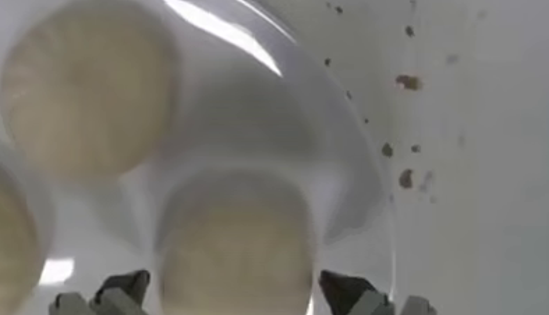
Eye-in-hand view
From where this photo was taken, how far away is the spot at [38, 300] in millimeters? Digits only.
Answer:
217
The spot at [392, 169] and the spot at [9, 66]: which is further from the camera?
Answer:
spot at [392, 169]
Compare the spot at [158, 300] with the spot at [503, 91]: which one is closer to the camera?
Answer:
spot at [158, 300]
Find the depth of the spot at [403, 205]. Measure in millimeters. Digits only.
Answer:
276
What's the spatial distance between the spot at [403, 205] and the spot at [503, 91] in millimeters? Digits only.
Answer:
91
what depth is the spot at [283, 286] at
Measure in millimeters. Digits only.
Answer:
259
